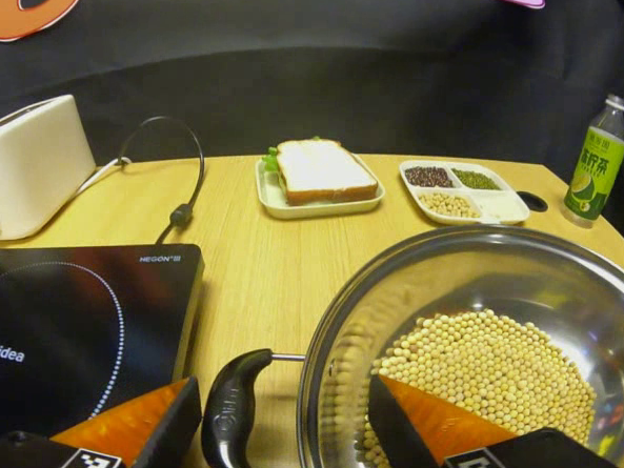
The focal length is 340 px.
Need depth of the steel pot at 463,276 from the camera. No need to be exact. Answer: Roughly 22 cm.
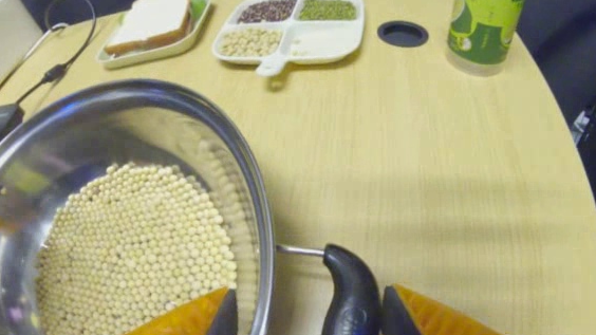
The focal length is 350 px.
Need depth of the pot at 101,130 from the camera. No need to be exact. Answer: Roughly 23 cm.
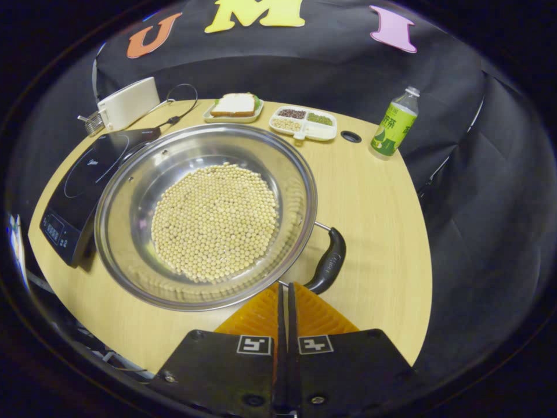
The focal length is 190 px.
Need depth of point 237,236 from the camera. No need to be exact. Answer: Roughly 23 cm.
